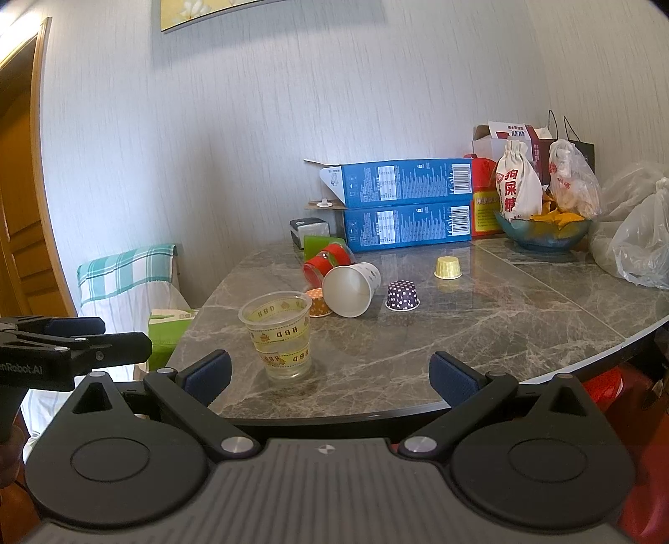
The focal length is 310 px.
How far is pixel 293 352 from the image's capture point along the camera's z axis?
300mm

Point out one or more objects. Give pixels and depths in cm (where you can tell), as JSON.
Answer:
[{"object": "chair", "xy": [126, 285], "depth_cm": 87.2}, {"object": "red-banded clear cup", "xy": [326, 263]}, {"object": "white paper cup", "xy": [350, 289], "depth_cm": 41.5}]

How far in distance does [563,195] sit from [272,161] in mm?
792

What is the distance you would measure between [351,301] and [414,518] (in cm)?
38.3

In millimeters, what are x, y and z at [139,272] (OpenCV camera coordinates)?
(-618, -28, 871)

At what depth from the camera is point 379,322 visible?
15.79 inches

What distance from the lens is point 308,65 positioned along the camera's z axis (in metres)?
0.79

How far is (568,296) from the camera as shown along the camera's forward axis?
0.37 m

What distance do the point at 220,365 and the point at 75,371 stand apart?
8.0 centimetres

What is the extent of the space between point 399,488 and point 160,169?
1097 mm

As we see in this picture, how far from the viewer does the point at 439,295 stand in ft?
1.48

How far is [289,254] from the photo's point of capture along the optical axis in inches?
31.19

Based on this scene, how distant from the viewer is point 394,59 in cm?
78.7

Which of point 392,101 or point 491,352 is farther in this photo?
point 392,101

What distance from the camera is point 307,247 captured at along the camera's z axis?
61.3 cm

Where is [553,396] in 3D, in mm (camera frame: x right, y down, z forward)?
(61, 32, 66)

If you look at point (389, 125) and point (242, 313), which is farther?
point (389, 125)

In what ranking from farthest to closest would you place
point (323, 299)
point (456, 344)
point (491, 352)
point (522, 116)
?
point (522, 116), point (323, 299), point (456, 344), point (491, 352)
